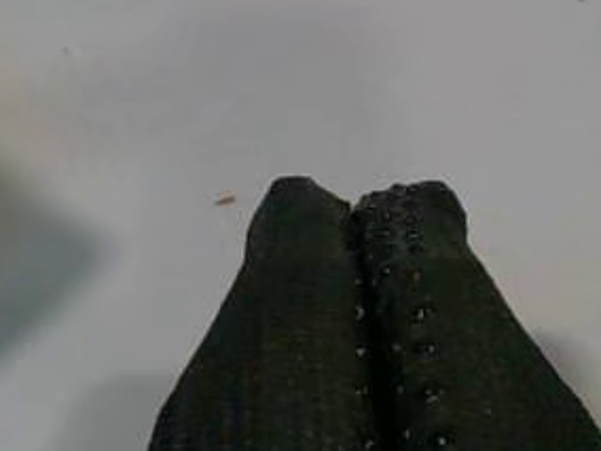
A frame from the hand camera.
Input: Which one is more distant from the lens: the surface at (305, 24) or the surface at (219, 214)? Tell me briefly.
Output: Probably the surface at (305, 24).
Input: What's the depth to the surface at (286, 79)? Tell me briefly.
Output: About 17.9cm from the camera.
Input: Estimate depth: the surface at (295, 212). Tell me briefly.
Output: Somewhere near 8.4cm.
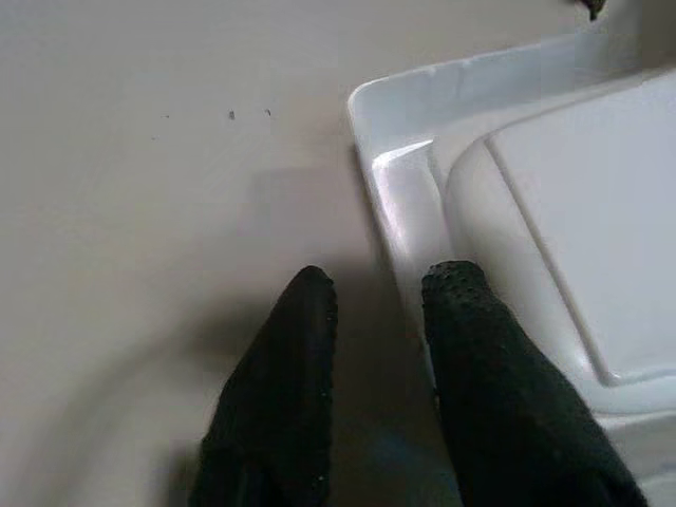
Input: Which one is more distant from the lens: the surface at (342, 258) or the surface at (550, 276)? Tell me briefly.
Output: Probably the surface at (342, 258).
Input: What's the depth to the surface at (413, 231)? Tell me briefly.
Output: About 13.1cm from the camera.
Input: Estimate depth: the surface at (504, 378). Tell me briefly.
Output: Somewhere near 6.2cm.
